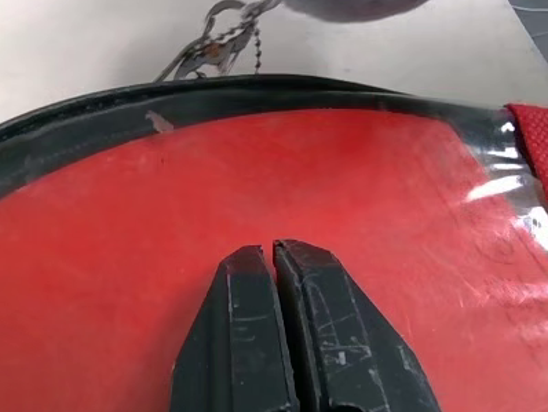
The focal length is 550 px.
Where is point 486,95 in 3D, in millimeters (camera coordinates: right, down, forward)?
(65, -34, 172)

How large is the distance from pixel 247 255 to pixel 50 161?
0.057 metres

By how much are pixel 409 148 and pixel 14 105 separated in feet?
0.383

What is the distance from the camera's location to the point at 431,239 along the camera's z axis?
0.382 feet

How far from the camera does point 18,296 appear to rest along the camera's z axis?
0.330 ft

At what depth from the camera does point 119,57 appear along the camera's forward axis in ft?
0.582

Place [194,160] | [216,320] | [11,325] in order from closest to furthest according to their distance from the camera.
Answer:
[216,320] → [11,325] → [194,160]

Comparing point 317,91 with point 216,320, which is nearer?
point 216,320

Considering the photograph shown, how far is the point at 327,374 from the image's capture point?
0.064 m

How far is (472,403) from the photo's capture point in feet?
0.314

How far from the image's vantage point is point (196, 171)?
0.122 m

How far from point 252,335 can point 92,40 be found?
0.151 m

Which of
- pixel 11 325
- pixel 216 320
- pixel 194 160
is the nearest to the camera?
pixel 216 320

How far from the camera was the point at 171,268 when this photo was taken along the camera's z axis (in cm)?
10.6

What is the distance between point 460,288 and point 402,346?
4.4cm

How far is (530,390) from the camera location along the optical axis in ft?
0.321

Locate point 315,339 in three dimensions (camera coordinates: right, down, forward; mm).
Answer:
(5, 17, 68)

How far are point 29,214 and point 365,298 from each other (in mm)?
74

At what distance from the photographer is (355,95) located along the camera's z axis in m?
0.138

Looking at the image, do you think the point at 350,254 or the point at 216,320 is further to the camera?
the point at 350,254

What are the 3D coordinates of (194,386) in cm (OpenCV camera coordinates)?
(-1.0, 2.2, 6.5)

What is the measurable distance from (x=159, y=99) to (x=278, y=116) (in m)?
0.030

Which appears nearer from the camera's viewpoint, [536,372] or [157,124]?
[536,372]
